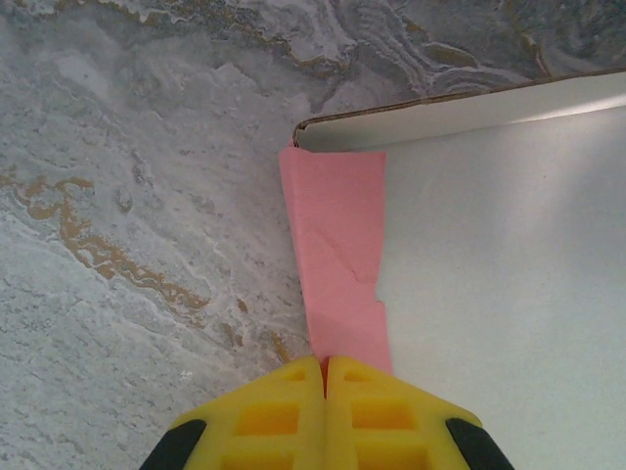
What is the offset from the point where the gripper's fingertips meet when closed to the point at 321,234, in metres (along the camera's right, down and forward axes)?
(0.000, -0.035, 0.002)

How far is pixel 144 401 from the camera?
120mm

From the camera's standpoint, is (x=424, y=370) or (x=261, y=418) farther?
(x=424, y=370)

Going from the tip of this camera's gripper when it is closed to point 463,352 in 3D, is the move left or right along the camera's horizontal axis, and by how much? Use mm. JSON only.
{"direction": "right", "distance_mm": 44}

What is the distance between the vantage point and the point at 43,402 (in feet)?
0.392

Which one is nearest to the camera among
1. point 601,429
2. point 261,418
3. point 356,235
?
point 261,418

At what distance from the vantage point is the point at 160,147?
0.371ft

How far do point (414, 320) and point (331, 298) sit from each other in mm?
36

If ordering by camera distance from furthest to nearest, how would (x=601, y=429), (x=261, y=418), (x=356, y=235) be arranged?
1. (x=601, y=429)
2. (x=356, y=235)
3. (x=261, y=418)

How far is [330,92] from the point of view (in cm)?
11.2

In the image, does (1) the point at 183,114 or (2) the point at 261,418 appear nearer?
(2) the point at 261,418

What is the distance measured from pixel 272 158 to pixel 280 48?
0.032m

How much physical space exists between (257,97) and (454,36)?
2.37 inches

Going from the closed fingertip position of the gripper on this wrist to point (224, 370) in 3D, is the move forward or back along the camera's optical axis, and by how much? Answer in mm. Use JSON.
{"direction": "forward", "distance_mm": 26}

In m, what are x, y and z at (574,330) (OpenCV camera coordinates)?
(0.081, 0.030, 0.120)

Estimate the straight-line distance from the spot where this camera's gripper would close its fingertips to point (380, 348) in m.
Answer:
0.026

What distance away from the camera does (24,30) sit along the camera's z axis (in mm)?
109

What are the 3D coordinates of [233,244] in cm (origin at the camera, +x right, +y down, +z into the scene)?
(-2.5, 0.3, 11.6)

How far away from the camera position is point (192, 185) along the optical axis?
0.374 ft

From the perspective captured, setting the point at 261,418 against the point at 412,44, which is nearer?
the point at 261,418

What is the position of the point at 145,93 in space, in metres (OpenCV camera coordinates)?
(-0.051, -0.042, 0.112)

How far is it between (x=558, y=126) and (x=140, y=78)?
125 millimetres

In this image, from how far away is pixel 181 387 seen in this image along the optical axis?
0.392 feet

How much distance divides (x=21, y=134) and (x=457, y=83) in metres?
0.130

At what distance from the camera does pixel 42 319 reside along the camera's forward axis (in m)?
0.117

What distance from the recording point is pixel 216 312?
11.8 centimetres
